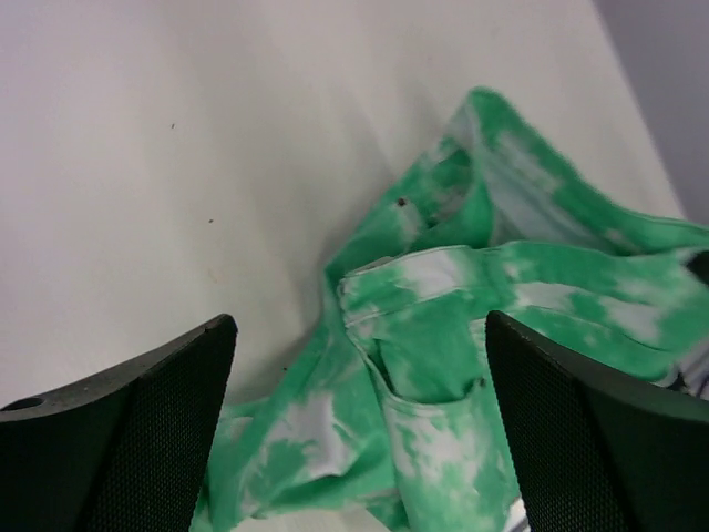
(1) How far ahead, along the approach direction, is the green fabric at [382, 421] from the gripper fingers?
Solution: about 0.025 metres
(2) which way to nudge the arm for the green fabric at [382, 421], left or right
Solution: right
